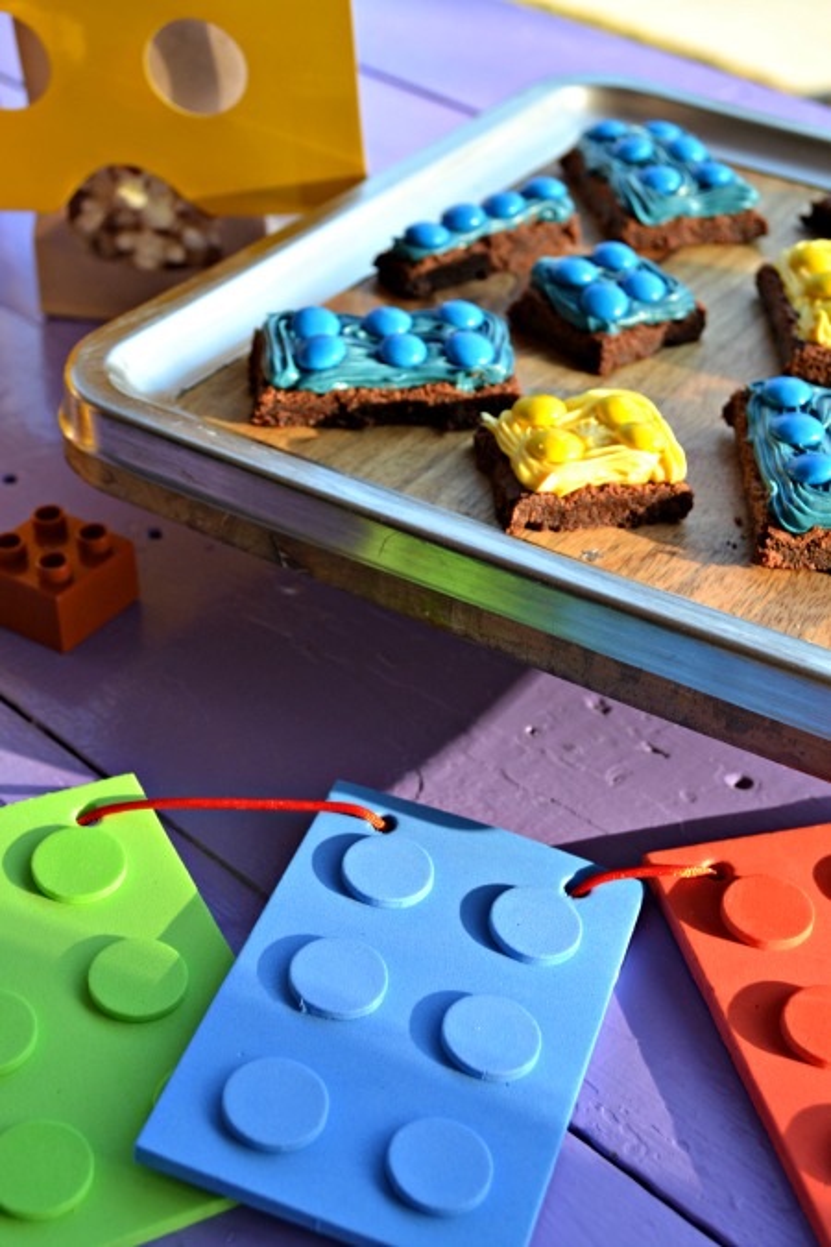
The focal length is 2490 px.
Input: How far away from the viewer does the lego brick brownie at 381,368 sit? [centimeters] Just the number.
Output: 65.2
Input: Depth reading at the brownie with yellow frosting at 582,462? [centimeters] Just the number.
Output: 61.1
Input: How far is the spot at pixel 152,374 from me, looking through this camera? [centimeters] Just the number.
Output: 66.4
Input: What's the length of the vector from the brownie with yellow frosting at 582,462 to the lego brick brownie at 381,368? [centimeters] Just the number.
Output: 7.0
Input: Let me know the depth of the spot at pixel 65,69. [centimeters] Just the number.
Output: 73.3
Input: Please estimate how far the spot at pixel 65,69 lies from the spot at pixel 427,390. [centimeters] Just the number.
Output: 16.8
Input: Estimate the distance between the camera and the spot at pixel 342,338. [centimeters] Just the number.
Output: 66.0
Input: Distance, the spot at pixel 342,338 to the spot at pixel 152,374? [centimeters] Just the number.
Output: 5.2
